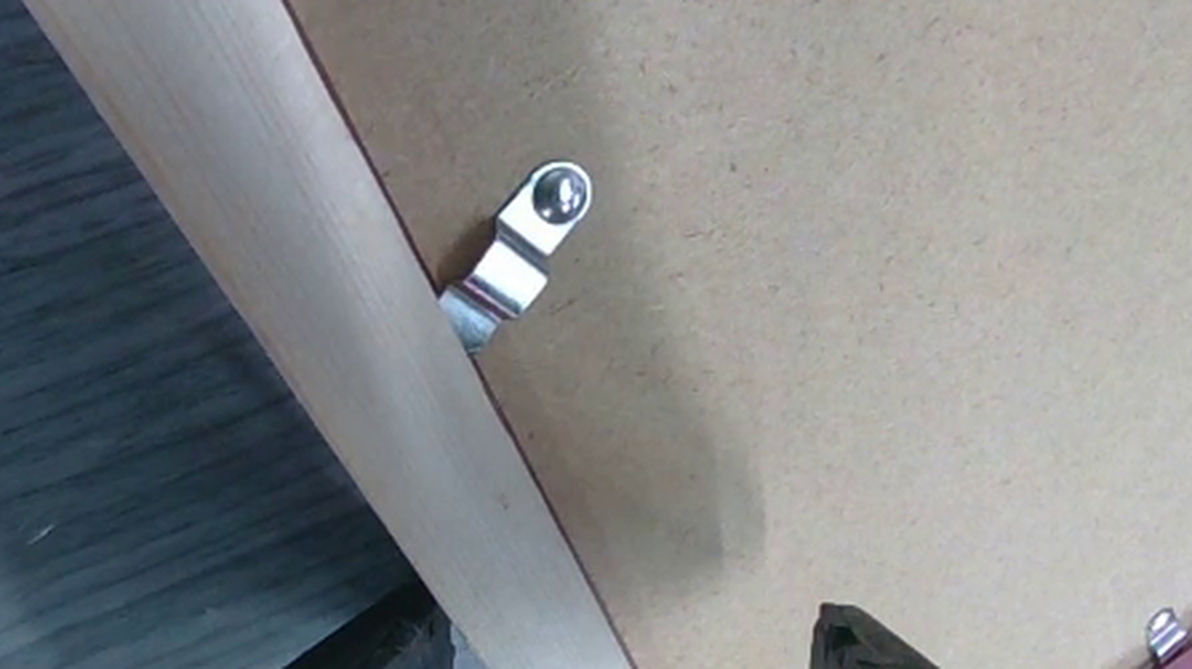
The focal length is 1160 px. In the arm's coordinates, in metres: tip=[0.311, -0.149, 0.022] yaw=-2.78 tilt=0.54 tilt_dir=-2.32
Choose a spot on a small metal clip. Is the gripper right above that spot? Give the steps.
Small metal clip: at (1161, 633)
Spot straight below the gripper: (600, 596)
Error right in the image: about 0.141 m
Error up in the image: about -0.077 m
Image right, in the arm's axes = (cos(yaw), sin(yaw)) = (cos(-2.78), sin(-2.78)) = (-0.935, -0.354)
Image up, in the arm's axes = (-sin(yaw), cos(yaw)) = (0.354, -0.935)
Move = error right * image right + error up * image up = 0.141 * (-0.935, -0.354) + (-0.077) * (0.354, -0.935) = (-0.159, 0.022) m
Target = tip + move = (0.311, -0.149) + (-0.159, 0.022) = (0.152, -0.127) m
Distance to move = sqrt((-0.159)^2 + 0.022^2) = 0.161 m
Lined up (within 0.02 m)? 0.161 >= 0.02, so no
